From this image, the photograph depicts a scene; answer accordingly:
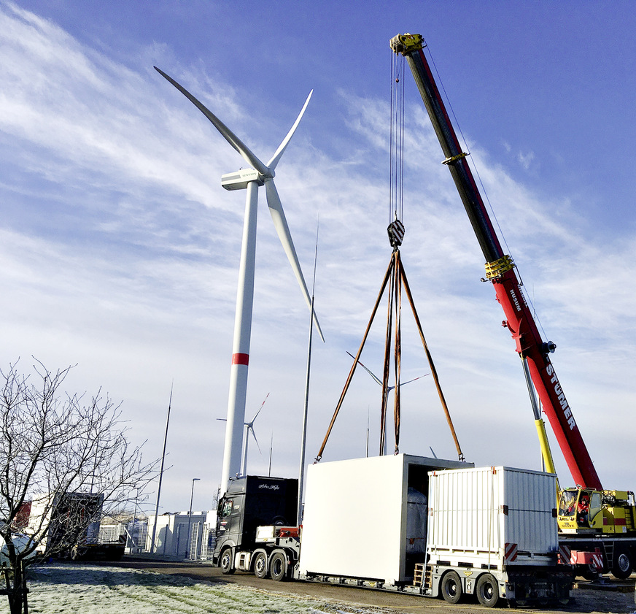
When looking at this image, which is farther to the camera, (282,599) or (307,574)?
(307,574)

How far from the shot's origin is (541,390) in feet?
81.3

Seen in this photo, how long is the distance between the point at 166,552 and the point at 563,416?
40894 millimetres

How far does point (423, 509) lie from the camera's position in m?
18.0

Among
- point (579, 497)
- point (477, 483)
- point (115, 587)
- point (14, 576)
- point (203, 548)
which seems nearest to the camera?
point (14, 576)

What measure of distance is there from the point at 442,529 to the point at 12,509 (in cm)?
1086

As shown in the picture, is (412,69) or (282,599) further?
(412,69)

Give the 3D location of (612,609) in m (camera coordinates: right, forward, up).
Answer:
(7.51, 16.02, -7.71)

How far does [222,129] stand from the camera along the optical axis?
46.9 meters

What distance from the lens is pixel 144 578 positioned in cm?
2284

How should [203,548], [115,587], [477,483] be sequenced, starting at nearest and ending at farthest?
1. [477,483]
2. [115,587]
3. [203,548]

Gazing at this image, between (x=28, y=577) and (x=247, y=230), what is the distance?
2983 centimetres

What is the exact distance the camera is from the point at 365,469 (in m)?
18.7

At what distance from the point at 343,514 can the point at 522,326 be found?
1089 centimetres

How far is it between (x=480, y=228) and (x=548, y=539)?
42.0ft

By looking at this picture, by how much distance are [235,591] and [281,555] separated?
463cm

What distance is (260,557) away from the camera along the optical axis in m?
24.3

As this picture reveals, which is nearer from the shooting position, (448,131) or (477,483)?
(477,483)

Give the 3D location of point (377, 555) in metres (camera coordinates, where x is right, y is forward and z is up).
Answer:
(1.66, 17.52, -6.94)

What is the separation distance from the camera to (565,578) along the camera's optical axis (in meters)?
16.2

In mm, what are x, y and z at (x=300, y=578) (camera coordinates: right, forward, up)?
(-635, 22312, -9646)

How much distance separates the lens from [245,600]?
16.3m

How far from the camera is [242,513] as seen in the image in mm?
25609
